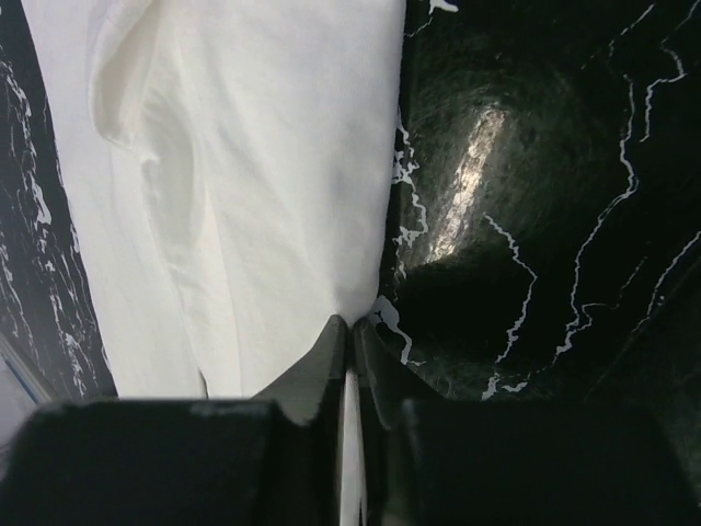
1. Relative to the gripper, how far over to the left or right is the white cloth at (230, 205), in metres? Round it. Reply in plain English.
The side offset from the fingertips to the white cloth at (230, 205) works out to 0.05 m left.
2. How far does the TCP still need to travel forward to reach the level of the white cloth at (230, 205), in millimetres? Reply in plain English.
Only counting the approach direction, the white cloth at (230, 205) is forward of the fingertip plane by 46 mm.
